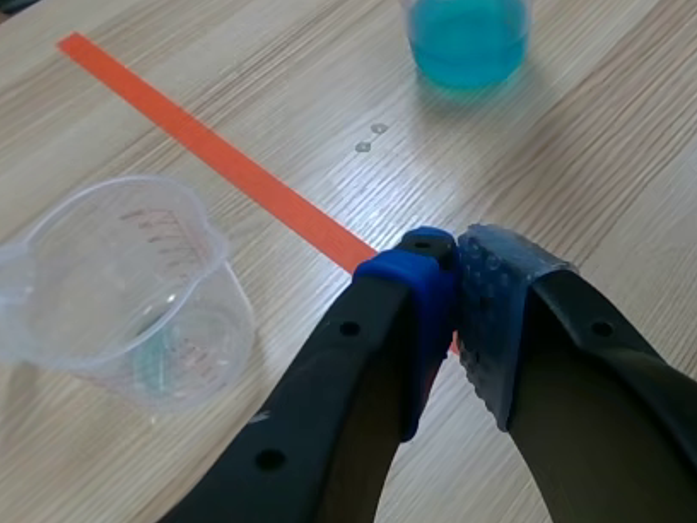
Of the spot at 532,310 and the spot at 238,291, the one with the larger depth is the spot at 238,291.
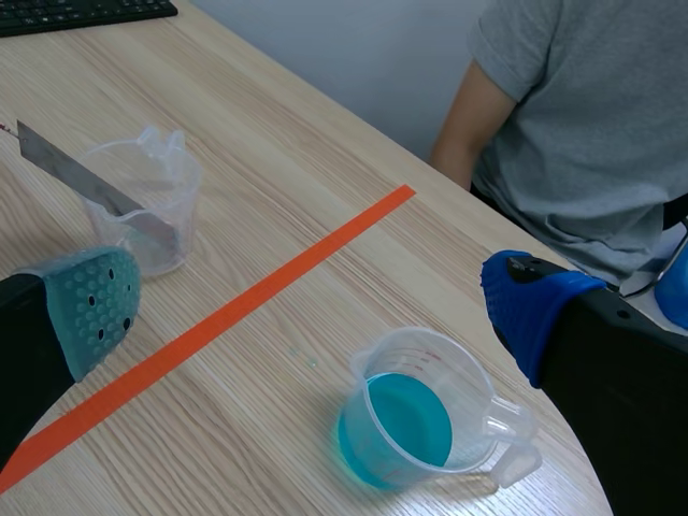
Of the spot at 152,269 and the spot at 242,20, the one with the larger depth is the spot at 242,20.
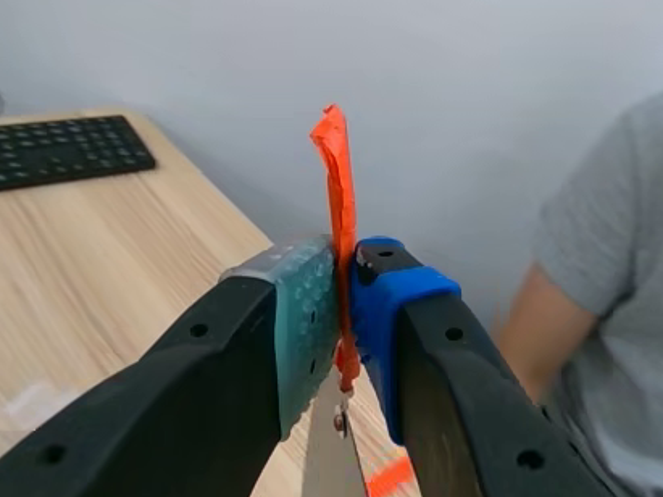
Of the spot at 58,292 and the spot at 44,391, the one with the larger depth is the spot at 58,292.
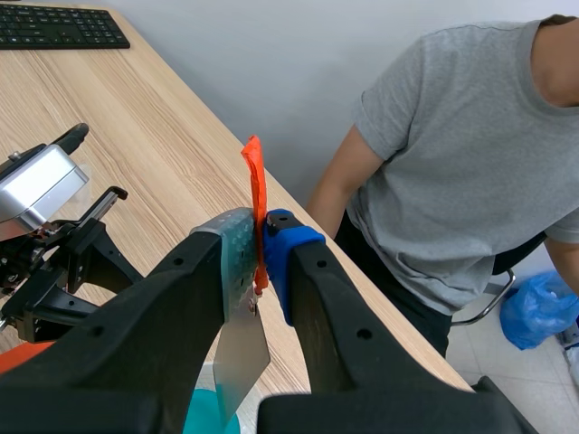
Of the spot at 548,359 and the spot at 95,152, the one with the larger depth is the spot at 548,359.
